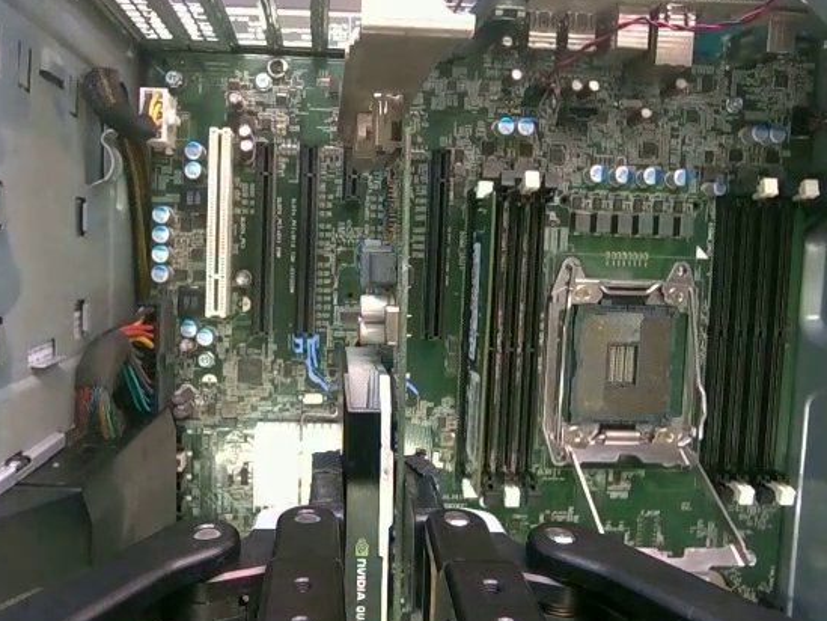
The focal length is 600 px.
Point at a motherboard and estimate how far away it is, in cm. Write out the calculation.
Location: (594, 216)
Endpoints: (178, 322), (794, 317)
Size in the image = sqrt((794 - 178)^2 + (322 - 317)^2) = 616 px
Actual size ≈ 30.4 cm
Distance = focal length * actual size / size in the image = 600 * 30.4 / 616 = 29.6 cm
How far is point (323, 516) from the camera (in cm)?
10.9
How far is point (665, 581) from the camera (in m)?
0.086
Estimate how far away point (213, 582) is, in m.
0.092
